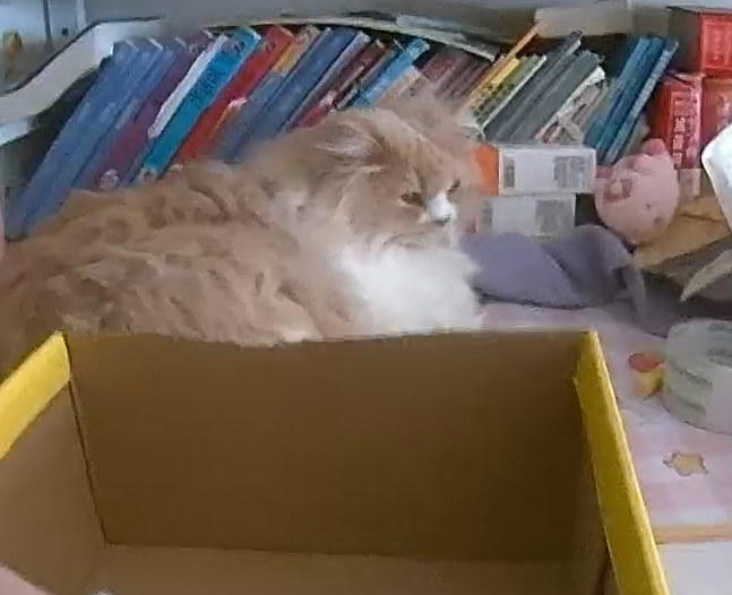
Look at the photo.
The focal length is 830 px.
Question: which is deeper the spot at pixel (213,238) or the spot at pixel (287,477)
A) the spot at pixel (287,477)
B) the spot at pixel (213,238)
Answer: B

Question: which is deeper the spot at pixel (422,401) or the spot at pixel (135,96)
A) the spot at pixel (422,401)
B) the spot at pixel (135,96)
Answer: B

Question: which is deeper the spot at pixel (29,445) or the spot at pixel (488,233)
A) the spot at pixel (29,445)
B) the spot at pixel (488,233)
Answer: B

